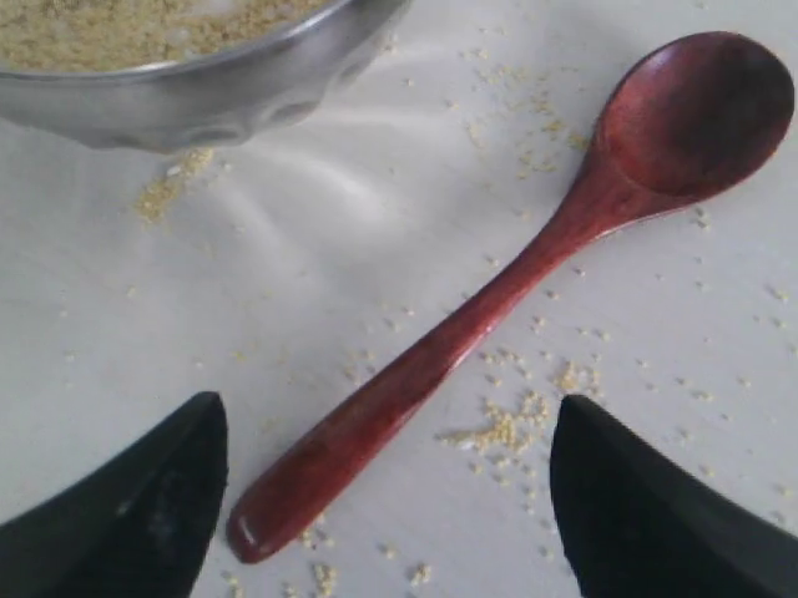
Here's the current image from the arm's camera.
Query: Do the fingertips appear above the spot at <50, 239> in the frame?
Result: No.
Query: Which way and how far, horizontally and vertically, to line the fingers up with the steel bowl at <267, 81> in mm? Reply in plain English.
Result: Depth aside, aligning with the steel bowl needs a move of 24 millimeters left and 65 millimeters up.
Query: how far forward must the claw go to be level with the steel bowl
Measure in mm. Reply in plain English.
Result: Projected onto the approach axis, the distance from the fingertips to the steel bowl comes to 20 millimeters.
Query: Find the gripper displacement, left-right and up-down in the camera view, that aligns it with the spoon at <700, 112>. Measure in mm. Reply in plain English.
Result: The gripper is lined up with the spoon at <700, 112> once it moves 85 millimeters right and 53 millimeters up.
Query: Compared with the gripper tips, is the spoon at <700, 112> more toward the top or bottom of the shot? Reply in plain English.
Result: The spoon at <700, 112> is nearer the top of the shot than the gripper tips.
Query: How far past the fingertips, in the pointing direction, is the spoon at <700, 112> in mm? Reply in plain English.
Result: The along-axis distance from the fingertips to the spoon at <700, 112> works out to 74 millimeters.
